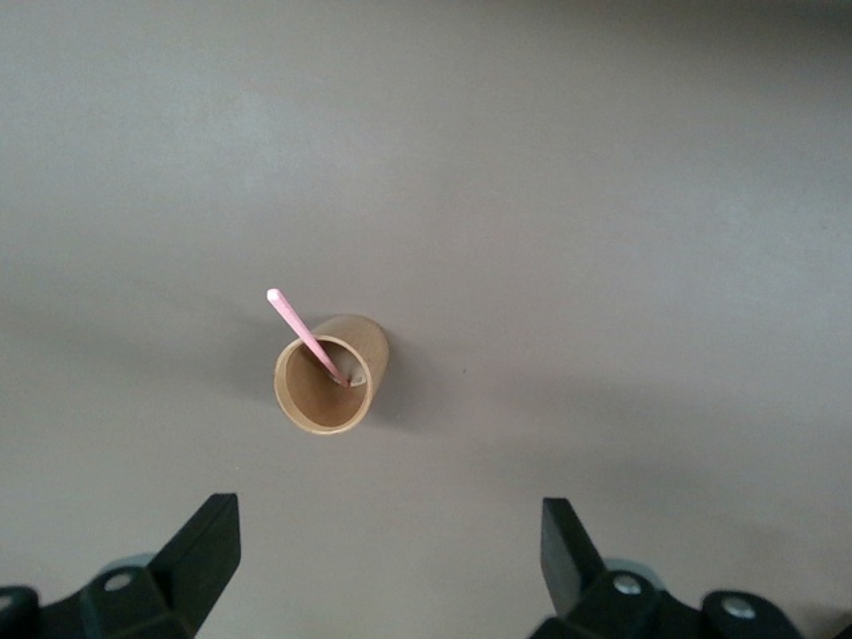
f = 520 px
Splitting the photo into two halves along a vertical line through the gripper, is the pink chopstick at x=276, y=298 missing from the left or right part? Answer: right
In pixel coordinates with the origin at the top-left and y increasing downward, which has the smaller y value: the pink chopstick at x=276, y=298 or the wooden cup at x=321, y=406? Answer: the pink chopstick
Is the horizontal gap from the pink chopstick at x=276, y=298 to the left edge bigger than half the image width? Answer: no
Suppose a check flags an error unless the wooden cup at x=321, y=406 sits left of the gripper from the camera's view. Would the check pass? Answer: yes
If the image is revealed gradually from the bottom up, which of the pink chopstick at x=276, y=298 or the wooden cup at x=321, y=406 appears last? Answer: the pink chopstick
